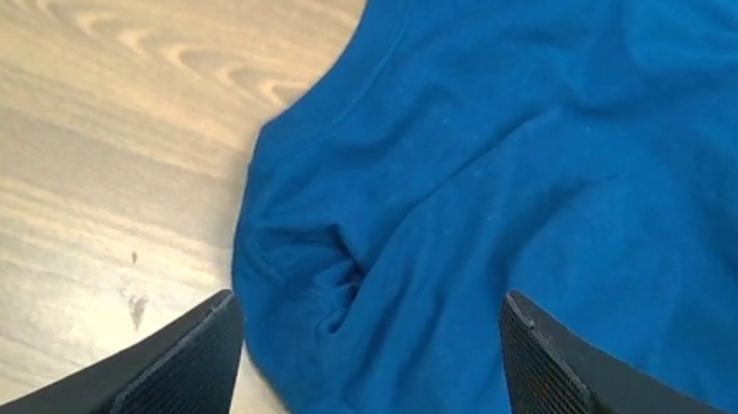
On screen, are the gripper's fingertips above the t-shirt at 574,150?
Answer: No.
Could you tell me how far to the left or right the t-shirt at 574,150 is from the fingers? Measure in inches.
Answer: Right 4.4 in.
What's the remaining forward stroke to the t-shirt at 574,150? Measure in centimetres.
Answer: ~19.8 cm.
